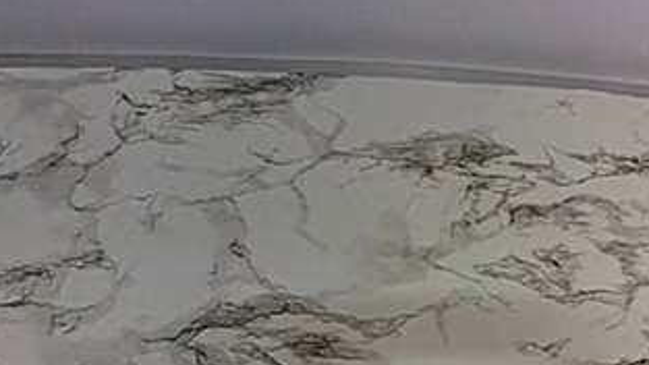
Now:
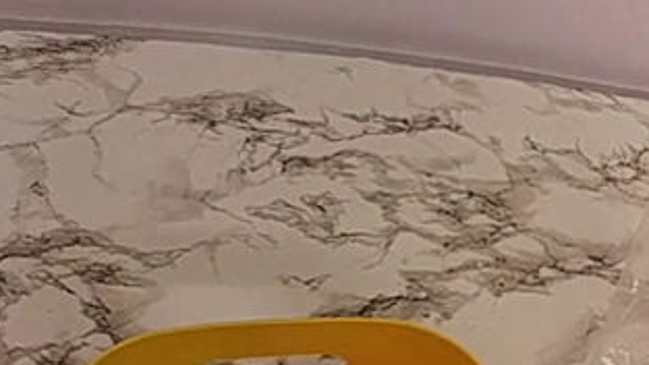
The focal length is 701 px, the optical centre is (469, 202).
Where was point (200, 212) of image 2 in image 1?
[423, 272]
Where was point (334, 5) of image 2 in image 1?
[550, 32]
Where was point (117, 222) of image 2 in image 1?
[330, 286]
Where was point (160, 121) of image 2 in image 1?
[370, 168]
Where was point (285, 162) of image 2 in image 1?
[512, 212]
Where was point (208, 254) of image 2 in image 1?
[435, 319]
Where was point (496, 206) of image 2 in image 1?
out of view
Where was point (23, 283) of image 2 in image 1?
[227, 357]
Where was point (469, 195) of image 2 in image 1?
out of view
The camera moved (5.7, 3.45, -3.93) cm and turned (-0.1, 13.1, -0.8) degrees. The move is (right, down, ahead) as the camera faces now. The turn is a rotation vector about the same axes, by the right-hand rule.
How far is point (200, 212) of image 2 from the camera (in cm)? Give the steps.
In image 1: (423, 272)
Lens distortion: too large to triangulate
Depth ≈ 45.1 cm
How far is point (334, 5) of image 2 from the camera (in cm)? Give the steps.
In image 1: (550, 32)
Lens distortion: too large to triangulate
Depth ≈ 57.0 cm
